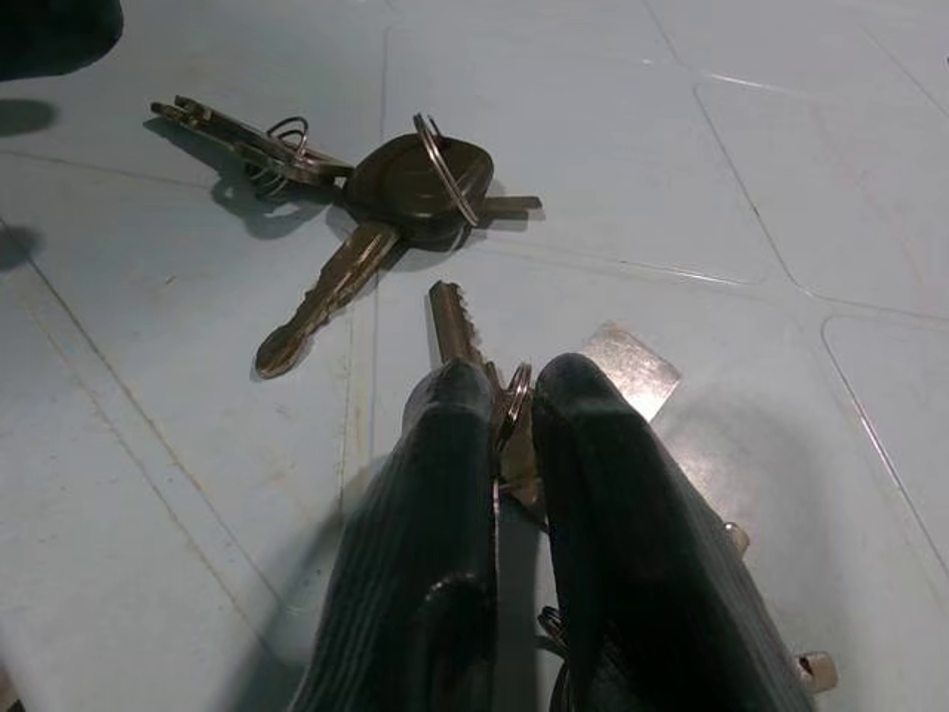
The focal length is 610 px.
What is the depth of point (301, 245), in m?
0.137
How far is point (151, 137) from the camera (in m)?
0.148
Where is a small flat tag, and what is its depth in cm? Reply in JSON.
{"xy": [630, 364], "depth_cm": 12.9}
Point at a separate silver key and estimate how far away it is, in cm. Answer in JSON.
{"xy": [452, 319], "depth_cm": 12.7}
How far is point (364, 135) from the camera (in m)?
0.160
